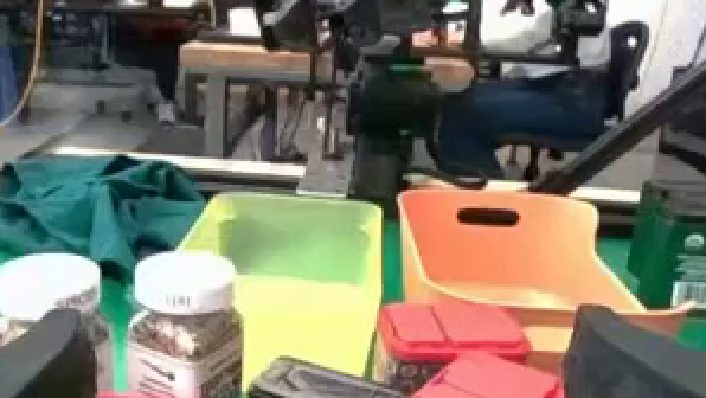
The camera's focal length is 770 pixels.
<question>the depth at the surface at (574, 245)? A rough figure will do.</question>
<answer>about 58 centimetres</answer>
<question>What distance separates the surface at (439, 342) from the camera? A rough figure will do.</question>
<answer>about 37 centimetres</answer>
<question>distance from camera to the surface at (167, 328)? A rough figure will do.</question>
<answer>about 31 centimetres</answer>
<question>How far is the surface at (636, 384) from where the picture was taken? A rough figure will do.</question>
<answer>about 9 centimetres</answer>
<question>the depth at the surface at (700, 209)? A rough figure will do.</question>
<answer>about 59 centimetres</answer>
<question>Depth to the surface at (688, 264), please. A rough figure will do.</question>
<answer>about 57 centimetres</answer>
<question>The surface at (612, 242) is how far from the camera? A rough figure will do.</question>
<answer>about 69 centimetres</answer>
